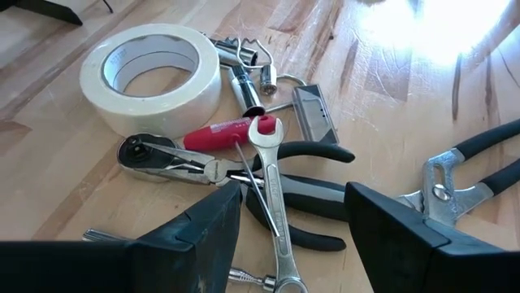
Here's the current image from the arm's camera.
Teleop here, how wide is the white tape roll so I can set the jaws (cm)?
11.8 cm
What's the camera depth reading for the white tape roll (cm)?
25.8 cm
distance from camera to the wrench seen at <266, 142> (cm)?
19.4 cm
